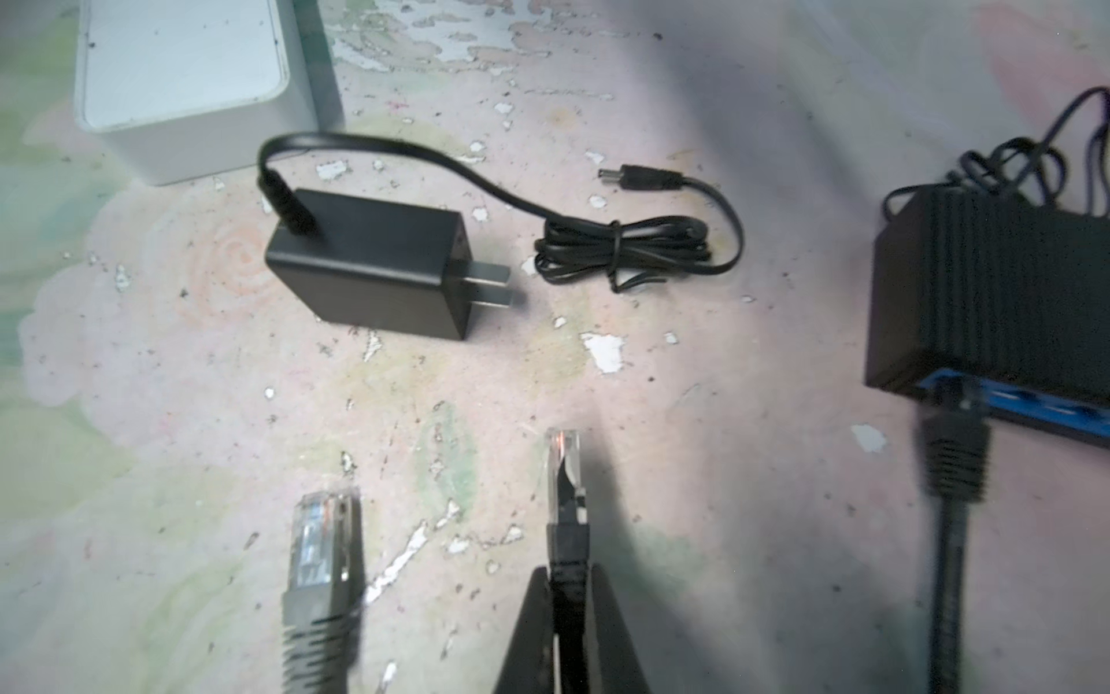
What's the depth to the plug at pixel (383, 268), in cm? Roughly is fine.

The depth of the plug at pixel (383, 268) is 11 cm.

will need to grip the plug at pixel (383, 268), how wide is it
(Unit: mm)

A gripper closing on the plug at pixel (383, 268) needs an opening of about 38 mm.

